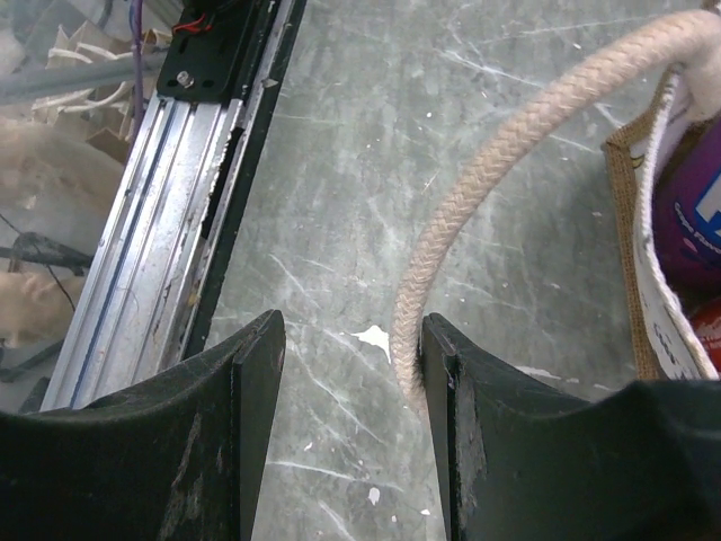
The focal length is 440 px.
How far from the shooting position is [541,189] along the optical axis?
10.13 inches

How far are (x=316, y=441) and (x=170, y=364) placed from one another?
12.4cm

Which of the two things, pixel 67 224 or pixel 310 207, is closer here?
pixel 310 207

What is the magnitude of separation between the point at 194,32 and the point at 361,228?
0.739 ft

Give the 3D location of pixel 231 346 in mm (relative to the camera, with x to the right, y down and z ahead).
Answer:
(-34, 19, 108)

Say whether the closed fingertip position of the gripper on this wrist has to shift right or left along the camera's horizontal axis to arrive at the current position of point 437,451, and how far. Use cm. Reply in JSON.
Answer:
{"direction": "right", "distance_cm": 2.2}

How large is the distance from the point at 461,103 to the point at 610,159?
3.80 inches

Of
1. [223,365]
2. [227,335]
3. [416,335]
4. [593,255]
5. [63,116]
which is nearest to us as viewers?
[223,365]

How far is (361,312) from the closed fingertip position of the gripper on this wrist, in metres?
0.121

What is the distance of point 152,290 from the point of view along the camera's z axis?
0.319 metres

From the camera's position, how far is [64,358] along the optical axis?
32.5cm

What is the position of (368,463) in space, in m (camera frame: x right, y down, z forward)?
(0.000, 0.110, 0.247)

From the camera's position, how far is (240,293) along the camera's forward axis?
0.298 metres

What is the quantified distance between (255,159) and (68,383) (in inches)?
8.37

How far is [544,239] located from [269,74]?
240mm

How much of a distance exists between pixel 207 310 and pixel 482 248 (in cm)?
18.9

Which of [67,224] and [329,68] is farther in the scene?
[67,224]

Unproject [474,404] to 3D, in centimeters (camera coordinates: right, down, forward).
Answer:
(2.0, 2.5, 8.2)

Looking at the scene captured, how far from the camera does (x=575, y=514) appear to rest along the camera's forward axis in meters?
0.050

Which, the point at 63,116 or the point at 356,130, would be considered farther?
the point at 63,116

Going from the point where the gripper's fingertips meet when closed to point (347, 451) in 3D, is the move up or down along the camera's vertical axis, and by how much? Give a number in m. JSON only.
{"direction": "down", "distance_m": 0.088}

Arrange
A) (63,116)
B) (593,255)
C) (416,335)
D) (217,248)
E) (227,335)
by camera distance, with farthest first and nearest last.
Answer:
1. (63,116)
2. (217,248)
3. (227,335)
4. (593,255)
5. (416,335)

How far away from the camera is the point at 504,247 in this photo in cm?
25.5

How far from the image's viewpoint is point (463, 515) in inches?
3.61

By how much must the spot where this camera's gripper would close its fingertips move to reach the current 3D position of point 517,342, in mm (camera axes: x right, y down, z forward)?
(84, 24, 91)

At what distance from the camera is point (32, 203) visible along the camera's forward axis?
116.2 cm

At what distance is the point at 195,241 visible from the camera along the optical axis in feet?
1.048
